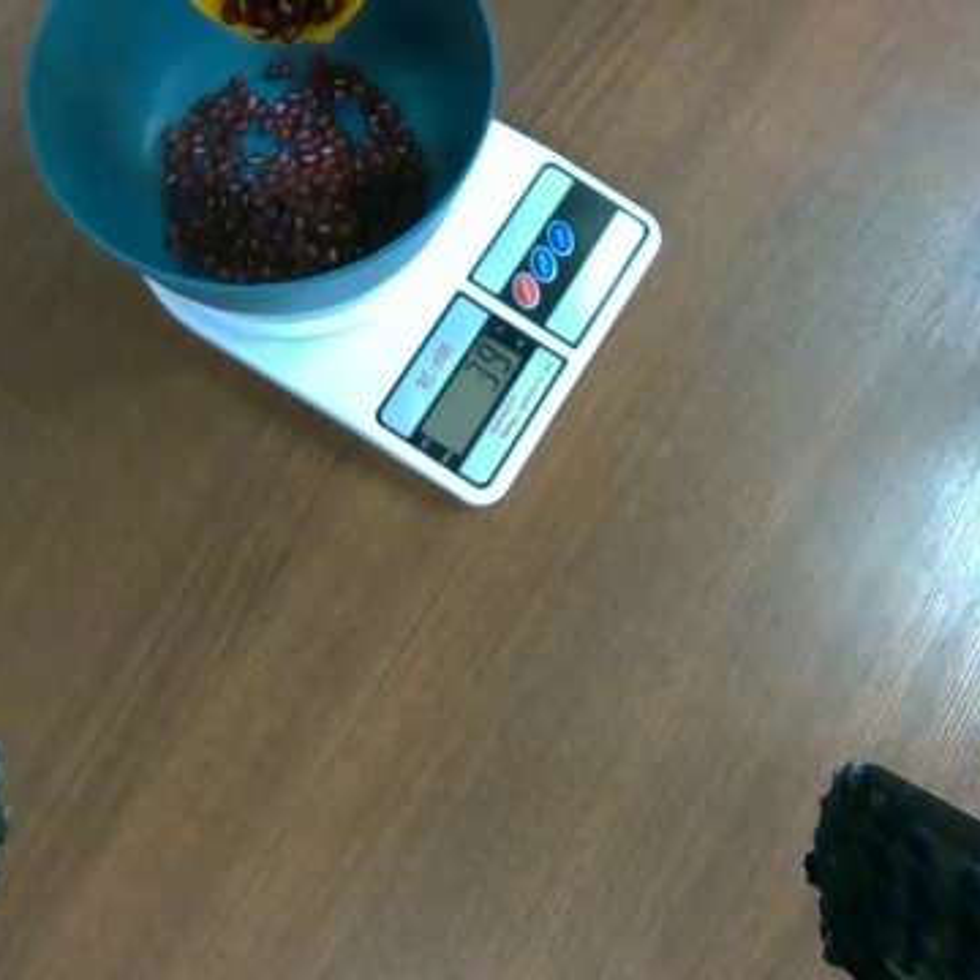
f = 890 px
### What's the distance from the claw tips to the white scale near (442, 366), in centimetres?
~29.2 centimetres

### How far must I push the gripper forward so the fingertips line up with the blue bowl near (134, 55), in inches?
~12.8 inches

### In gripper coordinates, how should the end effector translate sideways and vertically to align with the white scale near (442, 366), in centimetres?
0.8 centimetres to the right and 4.5 centimetres down

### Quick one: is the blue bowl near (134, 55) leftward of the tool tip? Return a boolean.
True

